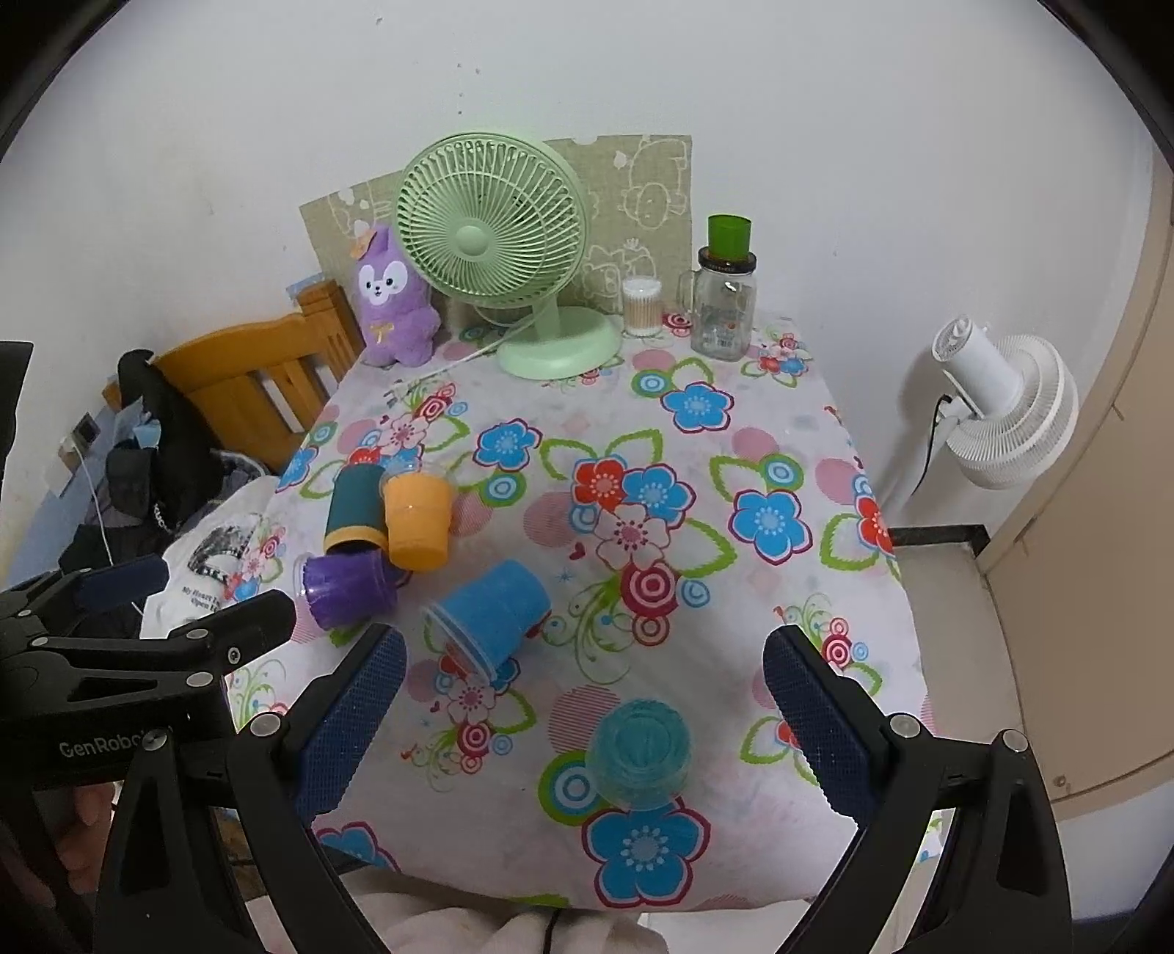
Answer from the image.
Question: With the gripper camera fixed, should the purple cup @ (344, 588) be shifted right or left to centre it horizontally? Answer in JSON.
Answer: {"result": "right"}

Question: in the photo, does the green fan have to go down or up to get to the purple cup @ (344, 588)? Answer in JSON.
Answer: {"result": "down"}

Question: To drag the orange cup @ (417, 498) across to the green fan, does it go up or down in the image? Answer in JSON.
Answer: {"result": "up"}

